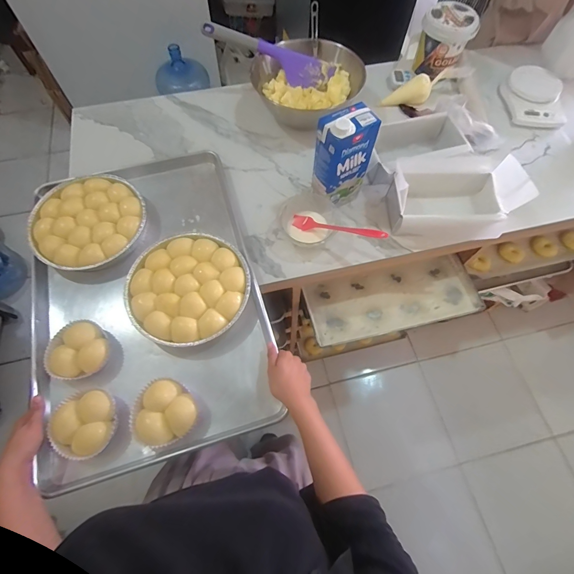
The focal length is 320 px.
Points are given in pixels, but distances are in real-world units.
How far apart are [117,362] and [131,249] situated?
0.222 m

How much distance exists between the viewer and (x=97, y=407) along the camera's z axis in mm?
501

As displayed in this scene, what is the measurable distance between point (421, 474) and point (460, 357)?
1.634 feet

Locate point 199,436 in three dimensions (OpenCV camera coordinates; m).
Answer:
(-0.139, 0.237, 0.509)

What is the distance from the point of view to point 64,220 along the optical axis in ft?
2.016

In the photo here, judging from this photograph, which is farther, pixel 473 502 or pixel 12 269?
pixel 12 269

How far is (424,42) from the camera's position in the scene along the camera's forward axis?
826mm

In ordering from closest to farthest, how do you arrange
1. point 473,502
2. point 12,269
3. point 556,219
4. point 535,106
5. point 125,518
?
point 125,518
point 556,219
point 535,106
point 473,502
point 12,269

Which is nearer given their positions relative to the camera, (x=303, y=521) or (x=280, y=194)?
(x=303, y=521)

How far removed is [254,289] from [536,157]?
2.480 feet

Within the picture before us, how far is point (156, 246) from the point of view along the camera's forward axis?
2.001 ft

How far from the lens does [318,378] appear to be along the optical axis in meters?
1.262

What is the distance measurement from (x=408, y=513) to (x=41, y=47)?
235.6 cm

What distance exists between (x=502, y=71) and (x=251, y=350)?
0.977m

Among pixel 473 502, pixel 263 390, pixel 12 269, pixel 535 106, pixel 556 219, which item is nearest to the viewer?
pixel 263 390

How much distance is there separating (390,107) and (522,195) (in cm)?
41.0

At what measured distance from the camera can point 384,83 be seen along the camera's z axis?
0.866 m

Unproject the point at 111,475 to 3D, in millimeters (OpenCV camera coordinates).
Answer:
(-266, 286, 487)

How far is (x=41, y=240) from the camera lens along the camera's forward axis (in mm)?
602

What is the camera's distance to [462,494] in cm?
114.4

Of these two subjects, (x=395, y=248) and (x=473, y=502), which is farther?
(x=473, y=502)

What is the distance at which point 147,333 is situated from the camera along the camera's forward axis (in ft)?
1.785

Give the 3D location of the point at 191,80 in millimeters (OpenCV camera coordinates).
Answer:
(-465, -1001, 1560)
